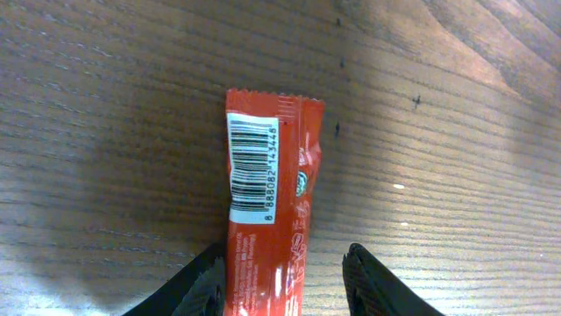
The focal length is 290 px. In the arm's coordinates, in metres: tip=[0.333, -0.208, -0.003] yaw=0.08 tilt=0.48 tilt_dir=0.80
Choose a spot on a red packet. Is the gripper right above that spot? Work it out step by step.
Red packet: pixel (266, 202)
Going straight down, the gripper lands at: (279, 258)
Gap right in the picture ≈ -0.006 m
Gap up in the picture ≈ 0.022 m
Picture right, in the arm's axes = (cos(yaw), sin(yaw)) = (cos(0.08), sin(0.08)) = (0.997, 0.080)
Picture up, in the arm's axes = (-sin(yaw), cos(yaw)) = (-0.080, 0.997)
Move = gap right × picture right + gap up × picture up = -0.006 × (0.997, 0.080) + 0.022 × (-0.080, 0.997) = (-0.008, 0.021) m
Target = tip + move = (0.333, -0.208) + (-0.008, 0.021) = (0.325, -0.187) m
Distance to move = √((-0.008)² + 0.021²) = 0.022 m
Lined up (within 0.02 m)? 0.022 ≥ 0.02, so no
